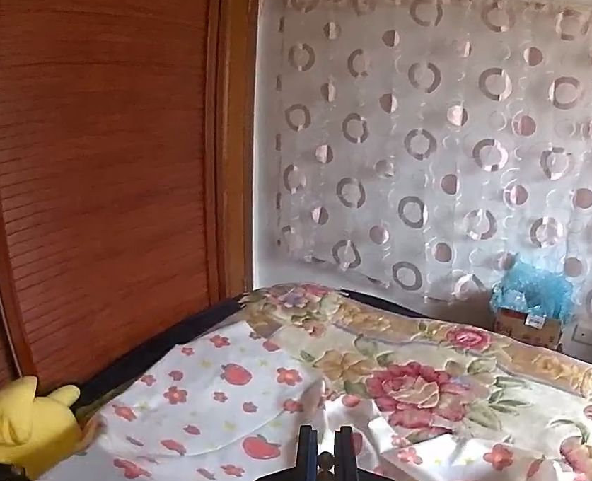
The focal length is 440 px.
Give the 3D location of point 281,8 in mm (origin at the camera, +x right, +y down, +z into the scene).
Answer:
(-96, -1243, 2073)

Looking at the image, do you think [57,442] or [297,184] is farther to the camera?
[297,184]

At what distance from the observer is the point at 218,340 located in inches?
44.50

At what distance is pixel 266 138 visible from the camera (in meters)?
2.29

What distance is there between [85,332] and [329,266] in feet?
4.87

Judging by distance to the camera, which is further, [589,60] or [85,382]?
[589,60]

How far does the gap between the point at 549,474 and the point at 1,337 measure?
1159mm

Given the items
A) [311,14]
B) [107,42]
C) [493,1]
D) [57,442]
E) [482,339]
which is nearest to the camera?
[57,442]

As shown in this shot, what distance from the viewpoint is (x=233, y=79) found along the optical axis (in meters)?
2.05

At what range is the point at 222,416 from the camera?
87.2 centimetres

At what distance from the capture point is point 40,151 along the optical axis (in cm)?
81.9

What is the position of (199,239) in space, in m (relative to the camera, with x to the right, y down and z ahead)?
(-0.298, -0.009, 1.329)

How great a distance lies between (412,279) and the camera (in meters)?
2.07

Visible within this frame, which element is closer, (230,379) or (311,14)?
(230,379)

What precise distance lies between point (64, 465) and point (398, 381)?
85.6 centimetres

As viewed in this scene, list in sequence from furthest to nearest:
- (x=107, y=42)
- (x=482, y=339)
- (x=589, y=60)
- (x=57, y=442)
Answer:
(x=589, y=60) > (x=482, y=339) > (x=107, y=42) > (x=57, y=442)

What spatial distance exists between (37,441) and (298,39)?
2.06 m

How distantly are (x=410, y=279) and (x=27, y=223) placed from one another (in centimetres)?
171.3

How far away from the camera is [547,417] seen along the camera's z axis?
885mm

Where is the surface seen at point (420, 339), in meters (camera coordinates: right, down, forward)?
(0.377, 0.292, 1.255)

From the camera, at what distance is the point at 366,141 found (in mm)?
2029

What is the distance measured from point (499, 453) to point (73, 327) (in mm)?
1028

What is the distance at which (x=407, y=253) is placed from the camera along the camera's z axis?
2.05m
